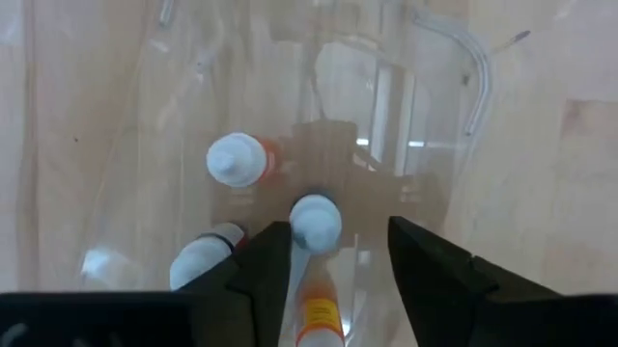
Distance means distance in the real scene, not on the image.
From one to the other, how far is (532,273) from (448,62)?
99 mm

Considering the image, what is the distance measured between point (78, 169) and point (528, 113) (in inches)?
7.71

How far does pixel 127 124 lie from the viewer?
0.134 m

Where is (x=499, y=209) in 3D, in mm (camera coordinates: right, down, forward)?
(82, 15, 133)

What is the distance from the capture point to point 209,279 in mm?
62

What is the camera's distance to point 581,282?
13.5cm

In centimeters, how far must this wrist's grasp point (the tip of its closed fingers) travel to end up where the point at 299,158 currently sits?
3.8

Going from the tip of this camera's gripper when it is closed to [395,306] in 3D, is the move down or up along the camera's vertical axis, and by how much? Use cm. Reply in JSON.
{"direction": "down", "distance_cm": 4.1}

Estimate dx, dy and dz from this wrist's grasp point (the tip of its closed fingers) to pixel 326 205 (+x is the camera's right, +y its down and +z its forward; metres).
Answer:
(-0.005, -0.007, 0.005)

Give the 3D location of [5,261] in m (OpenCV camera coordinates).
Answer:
(-0.140, 0.040, 0.141)

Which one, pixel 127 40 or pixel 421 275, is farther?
pixel 127 40

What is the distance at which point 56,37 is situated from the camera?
132mm

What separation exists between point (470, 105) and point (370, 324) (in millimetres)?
105

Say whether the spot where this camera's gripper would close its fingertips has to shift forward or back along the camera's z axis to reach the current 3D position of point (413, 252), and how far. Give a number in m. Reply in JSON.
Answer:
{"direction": "back", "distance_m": 0.024}

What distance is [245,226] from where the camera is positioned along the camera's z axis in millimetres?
137

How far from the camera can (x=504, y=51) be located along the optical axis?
0.419 feet

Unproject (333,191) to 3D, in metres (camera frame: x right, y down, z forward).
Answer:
(0.010, 0.007, 0.134)

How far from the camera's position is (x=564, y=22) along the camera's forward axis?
0.126 meters

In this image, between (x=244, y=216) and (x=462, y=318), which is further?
(x=244, y=216)

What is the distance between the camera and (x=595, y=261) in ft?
0.441

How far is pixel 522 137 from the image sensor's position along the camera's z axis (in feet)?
0.428

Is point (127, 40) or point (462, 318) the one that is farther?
point (127, 40)

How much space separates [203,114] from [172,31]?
1.45 inches

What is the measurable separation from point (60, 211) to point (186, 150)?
0.213ft

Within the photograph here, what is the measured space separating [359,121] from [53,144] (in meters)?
0.134
